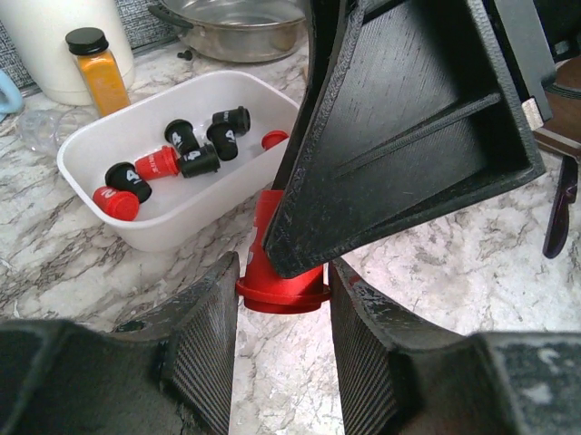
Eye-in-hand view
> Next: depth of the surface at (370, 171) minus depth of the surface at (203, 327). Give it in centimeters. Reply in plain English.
Around 2.6 centimetres, I think.
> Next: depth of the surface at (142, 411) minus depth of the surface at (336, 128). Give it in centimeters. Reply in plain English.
Around -5.1 centimetres, I think.
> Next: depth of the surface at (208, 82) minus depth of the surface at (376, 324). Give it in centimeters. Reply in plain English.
Around 36.4 centimetres, I think.
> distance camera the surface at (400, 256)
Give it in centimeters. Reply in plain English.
It's 36.9 centimetres away.
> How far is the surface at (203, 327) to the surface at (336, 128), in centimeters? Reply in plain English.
Estimated: 6.6 centimetres.
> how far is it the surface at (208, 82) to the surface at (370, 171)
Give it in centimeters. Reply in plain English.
Straight line: 39.1 centimetres.
